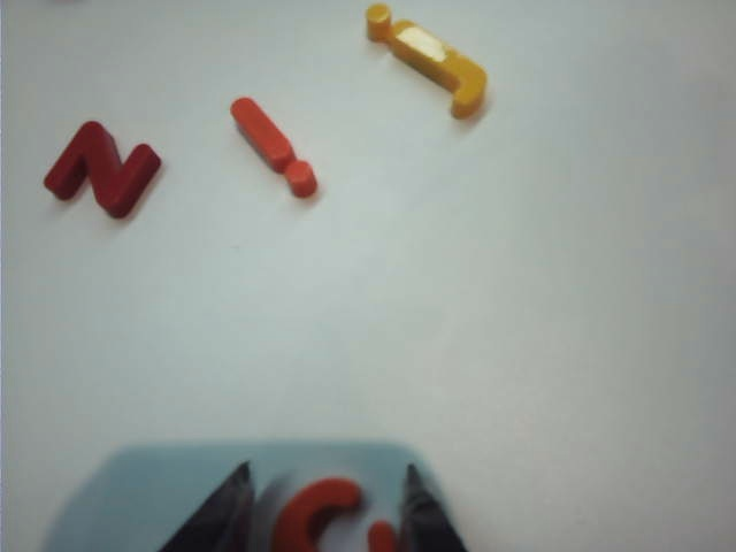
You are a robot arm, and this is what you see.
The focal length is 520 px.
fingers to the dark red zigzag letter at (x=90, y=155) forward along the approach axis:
7 cm.
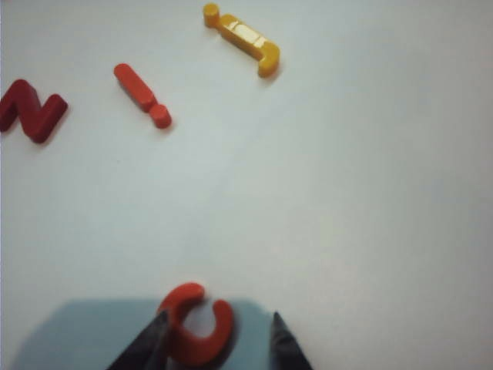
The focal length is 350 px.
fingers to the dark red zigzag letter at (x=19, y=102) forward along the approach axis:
7 cm.
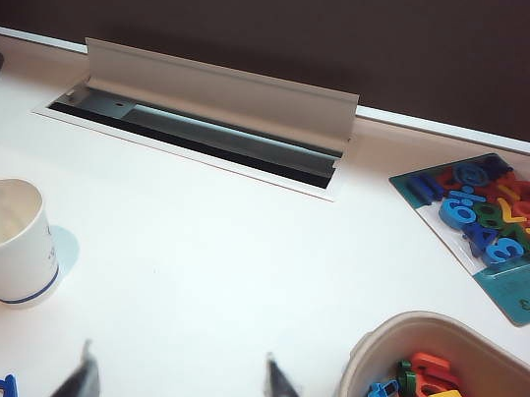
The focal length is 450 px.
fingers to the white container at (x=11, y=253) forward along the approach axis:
18 cm.
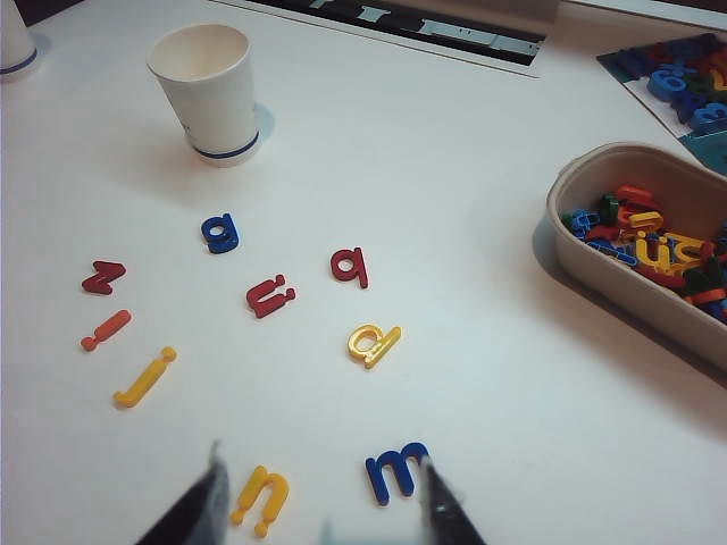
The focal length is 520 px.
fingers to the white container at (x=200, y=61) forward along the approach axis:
36 cm.
